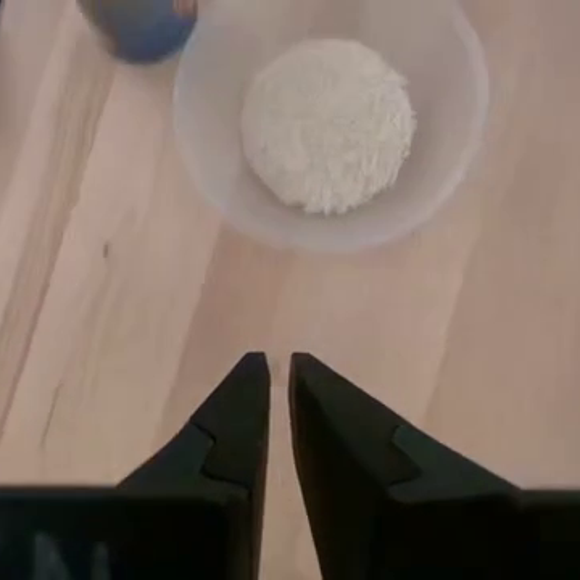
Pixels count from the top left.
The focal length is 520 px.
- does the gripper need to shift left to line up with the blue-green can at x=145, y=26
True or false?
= true
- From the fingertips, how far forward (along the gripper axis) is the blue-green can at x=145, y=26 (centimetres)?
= 22.8
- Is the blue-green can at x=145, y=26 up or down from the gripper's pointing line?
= up
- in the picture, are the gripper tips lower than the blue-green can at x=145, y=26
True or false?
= true
